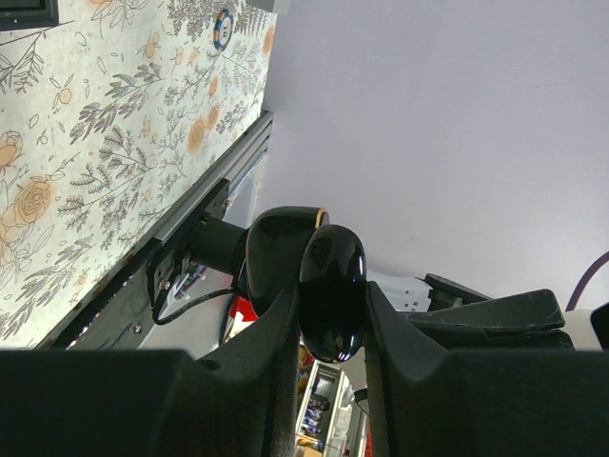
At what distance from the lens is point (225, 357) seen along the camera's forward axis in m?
0.078

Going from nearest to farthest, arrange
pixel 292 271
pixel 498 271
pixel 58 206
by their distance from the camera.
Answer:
1. pixel 292 271
2. pixel 58 206
3. pixel 498 271

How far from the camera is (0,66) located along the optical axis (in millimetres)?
206

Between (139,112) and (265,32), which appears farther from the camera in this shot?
(265,32)

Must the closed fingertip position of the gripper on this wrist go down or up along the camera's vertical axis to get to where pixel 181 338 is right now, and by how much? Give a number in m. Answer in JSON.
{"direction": "down", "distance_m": 0.154}

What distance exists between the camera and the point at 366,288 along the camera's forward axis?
13.1 cm

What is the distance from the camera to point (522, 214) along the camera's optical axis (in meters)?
0.738

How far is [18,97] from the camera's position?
8.69 inches

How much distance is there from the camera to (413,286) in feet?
1.827

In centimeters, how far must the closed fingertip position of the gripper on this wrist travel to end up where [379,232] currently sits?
71.8

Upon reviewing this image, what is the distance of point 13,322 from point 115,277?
123 mm

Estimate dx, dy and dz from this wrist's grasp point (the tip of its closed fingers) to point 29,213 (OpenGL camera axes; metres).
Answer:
(-0.173, 0.029, -0.108)

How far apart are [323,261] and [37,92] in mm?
197

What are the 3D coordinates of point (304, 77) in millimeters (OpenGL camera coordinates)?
(1, 258, -705)

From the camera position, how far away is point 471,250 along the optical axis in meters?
0.816

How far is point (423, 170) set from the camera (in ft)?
2.440

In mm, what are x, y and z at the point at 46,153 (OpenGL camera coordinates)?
(-150, 43, -252)

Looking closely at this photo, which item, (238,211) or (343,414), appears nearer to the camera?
(238,211)

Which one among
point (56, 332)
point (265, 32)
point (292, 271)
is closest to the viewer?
point (292, 271)

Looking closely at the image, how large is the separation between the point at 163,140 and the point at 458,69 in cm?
47.5

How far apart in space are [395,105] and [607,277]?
553mm

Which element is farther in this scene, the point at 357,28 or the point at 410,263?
the point at 410,263

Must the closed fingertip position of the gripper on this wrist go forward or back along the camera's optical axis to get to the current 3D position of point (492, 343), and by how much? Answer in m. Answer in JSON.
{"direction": "forward", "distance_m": 0.063}

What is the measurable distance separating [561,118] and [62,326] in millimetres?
718

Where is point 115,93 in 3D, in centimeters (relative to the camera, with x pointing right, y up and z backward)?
(-12.9, 9.3, -29.4)

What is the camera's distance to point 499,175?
2.323 ft

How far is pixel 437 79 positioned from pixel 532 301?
0.518m
